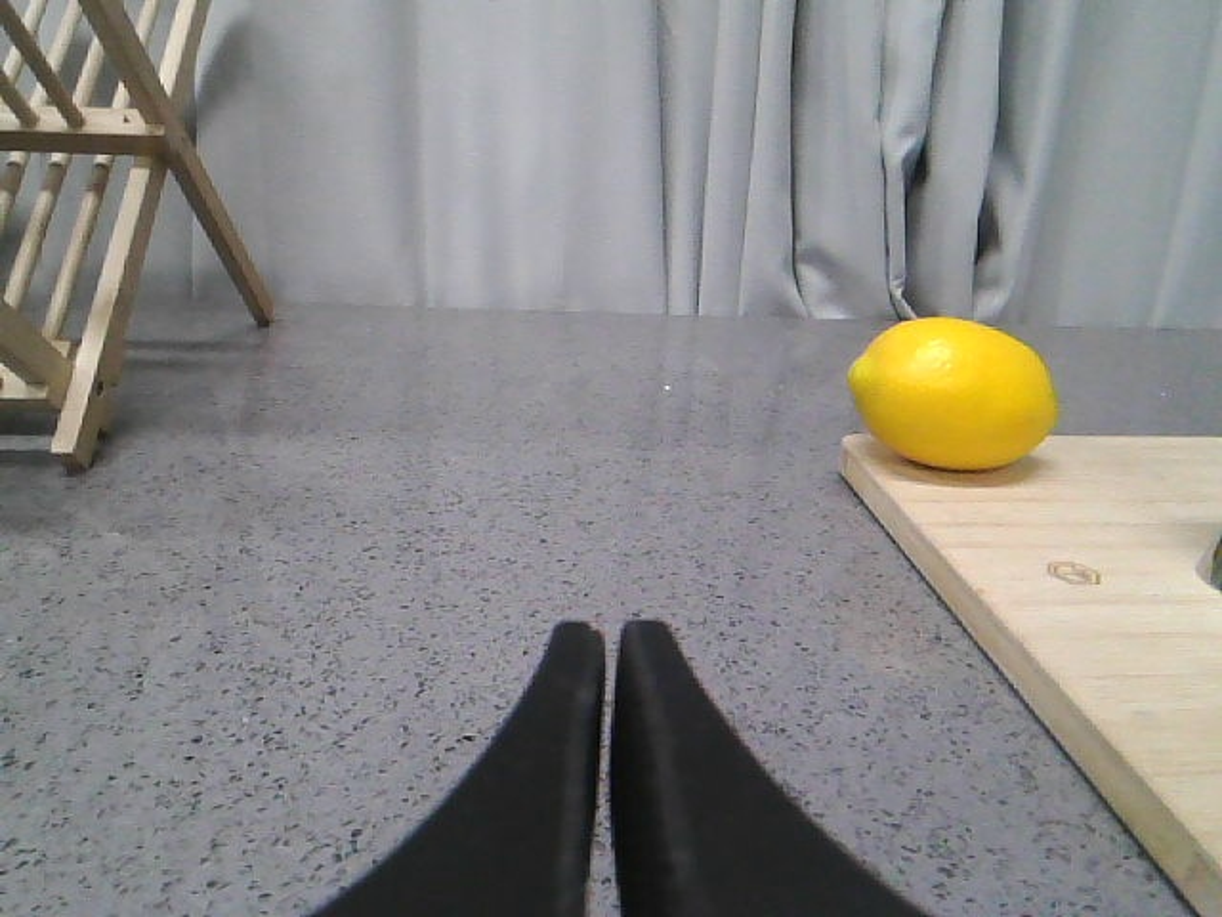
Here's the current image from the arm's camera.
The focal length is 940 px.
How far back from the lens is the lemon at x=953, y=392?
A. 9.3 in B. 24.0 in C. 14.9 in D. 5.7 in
C
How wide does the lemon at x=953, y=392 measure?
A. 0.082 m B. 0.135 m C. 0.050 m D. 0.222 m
A
